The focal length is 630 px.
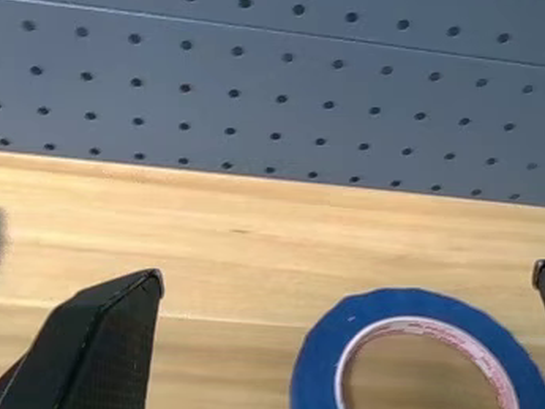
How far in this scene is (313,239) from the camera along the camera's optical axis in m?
0.32

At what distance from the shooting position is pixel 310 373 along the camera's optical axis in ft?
0.86

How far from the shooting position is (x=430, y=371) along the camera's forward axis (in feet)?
0.90

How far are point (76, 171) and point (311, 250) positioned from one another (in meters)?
0.13

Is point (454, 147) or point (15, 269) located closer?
point (15, 269)

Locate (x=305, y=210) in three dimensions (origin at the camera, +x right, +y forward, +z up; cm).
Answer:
(1.8, 32.6, -0.4)

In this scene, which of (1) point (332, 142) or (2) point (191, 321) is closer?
(2) point (191, 321)

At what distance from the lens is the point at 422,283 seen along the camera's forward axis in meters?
0.31

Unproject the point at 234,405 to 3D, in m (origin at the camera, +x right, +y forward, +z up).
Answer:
(-0.015, 0.251, -0.083)

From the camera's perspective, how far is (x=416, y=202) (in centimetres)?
34.2

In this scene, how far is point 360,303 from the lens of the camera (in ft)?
0.95

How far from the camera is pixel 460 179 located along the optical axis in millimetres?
368

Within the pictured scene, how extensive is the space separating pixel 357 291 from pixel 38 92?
196 millimetres

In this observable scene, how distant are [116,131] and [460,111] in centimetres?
18.9

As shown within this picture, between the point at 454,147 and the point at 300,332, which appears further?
the point at 454,147

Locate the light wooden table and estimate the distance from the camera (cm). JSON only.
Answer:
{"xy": [184, 281], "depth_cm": 29.4}

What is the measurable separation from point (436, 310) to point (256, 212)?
10.2 cm

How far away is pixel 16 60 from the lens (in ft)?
1.04
